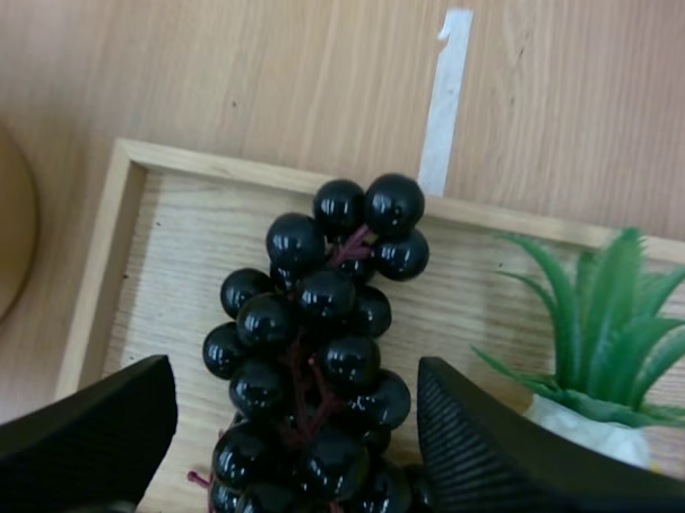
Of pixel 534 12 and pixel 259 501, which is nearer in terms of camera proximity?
pixel 259 501

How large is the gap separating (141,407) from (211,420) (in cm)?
9.1

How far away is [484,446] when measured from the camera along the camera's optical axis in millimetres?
72

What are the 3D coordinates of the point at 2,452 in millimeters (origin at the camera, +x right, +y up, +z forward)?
(-49, -28, 63)

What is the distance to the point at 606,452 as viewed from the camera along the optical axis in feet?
0.402

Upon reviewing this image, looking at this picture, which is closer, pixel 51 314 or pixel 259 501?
pixel 259 501

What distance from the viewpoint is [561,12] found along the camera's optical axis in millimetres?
193

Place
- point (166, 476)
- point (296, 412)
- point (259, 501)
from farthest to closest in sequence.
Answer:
1. point (166, 476)
2. point (296, 412)
3. point (259, 501)

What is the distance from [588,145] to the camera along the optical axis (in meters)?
0.188

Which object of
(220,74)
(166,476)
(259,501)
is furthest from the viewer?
(220,74)

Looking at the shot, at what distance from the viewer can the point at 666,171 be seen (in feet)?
0.607

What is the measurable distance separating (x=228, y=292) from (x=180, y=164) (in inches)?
2.25

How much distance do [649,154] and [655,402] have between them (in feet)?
0.339

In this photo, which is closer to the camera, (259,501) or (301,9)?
(259,501)

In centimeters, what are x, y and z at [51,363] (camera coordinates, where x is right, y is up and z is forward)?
(-13.1, -4.8, 19.8)

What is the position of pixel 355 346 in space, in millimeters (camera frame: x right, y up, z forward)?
(4, -29, 140)

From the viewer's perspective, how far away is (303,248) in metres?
0.146

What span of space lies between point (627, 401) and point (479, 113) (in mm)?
127

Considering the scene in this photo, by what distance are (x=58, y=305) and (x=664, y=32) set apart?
0.296 metres

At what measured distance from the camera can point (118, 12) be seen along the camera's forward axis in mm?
209

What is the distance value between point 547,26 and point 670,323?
0.144 metres

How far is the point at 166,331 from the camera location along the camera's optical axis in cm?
18.7

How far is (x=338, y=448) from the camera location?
13.0 centimetres
